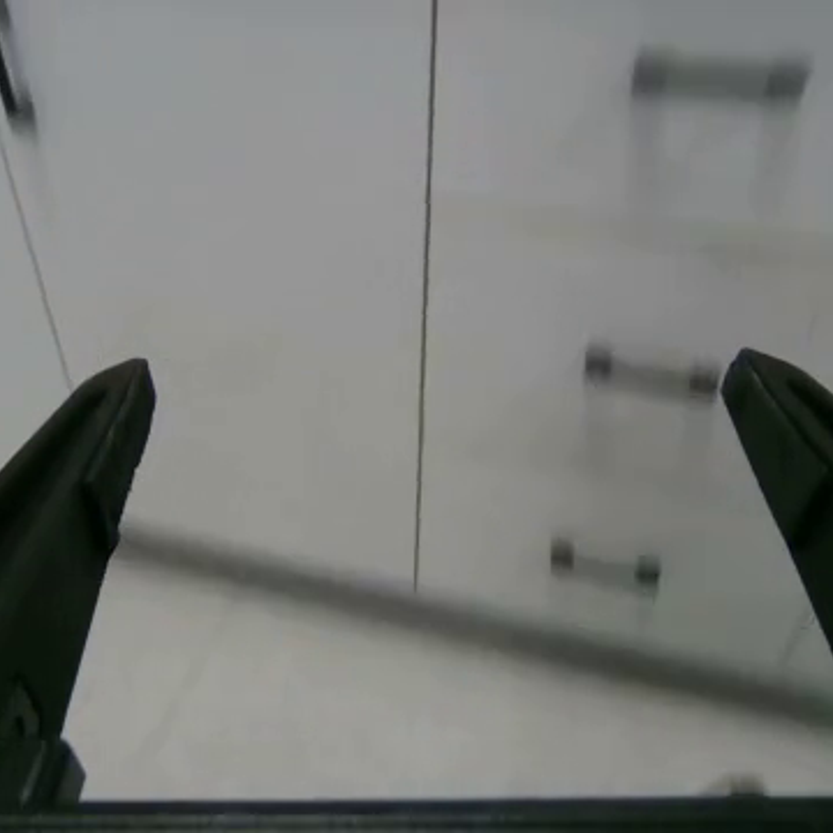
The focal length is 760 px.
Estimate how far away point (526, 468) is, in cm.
68.8
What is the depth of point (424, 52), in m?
0.52
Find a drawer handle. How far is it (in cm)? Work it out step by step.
Location: (767, 82)
Opposite edges: (632, 74), (806, 81)
Apparent size = sqrt((806 - 632)^2 + (81 - 74)^2) = 174 px
True size ≈ 10.4 cm
Distance from the camera = focal length * true size / apparent size = 760 * 10.4 / 174 = 45.4 cm
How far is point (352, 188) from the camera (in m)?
0.59
